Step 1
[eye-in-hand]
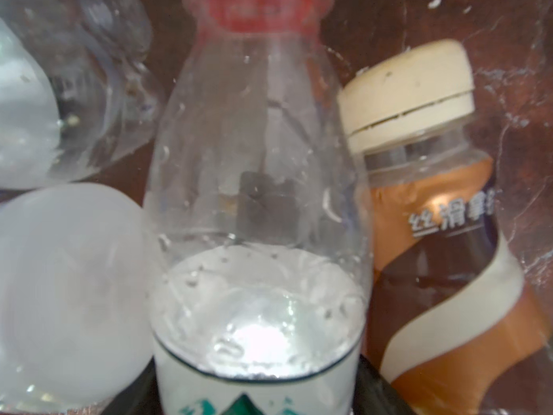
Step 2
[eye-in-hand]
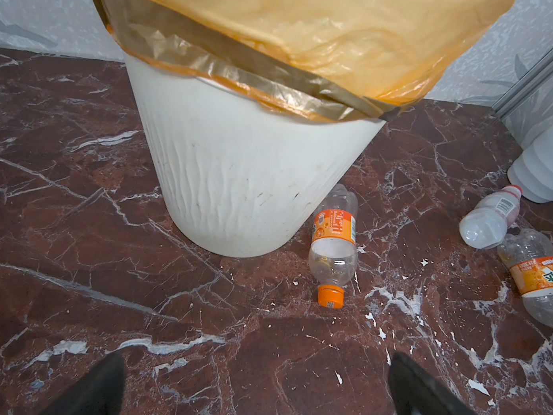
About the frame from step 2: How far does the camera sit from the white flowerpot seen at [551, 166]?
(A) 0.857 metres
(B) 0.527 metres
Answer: (B) 0.527 metres
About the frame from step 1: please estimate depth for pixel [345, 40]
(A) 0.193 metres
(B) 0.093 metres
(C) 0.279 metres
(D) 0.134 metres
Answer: (B) 0.093 metres
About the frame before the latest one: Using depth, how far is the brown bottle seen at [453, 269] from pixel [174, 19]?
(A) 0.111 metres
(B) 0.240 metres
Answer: (A) 0.111 metres
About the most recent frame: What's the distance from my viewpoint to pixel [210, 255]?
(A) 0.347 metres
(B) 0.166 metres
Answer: (A) 0.347 metres
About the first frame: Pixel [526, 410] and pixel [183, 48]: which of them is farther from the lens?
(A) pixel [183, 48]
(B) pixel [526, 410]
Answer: (A) pixel [183, 48]
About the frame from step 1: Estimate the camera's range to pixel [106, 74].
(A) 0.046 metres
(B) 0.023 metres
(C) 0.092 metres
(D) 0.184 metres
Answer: (C) 0.092 metres
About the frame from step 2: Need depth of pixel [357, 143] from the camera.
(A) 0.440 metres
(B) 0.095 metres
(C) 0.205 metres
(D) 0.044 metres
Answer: (C) 0.205 metres
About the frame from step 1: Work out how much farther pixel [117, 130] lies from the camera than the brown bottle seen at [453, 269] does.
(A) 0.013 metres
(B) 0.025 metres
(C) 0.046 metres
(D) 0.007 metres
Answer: (B) 0.025 metres
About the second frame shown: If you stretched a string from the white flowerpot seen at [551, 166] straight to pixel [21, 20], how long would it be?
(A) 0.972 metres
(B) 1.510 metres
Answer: (A) 0.972 metres
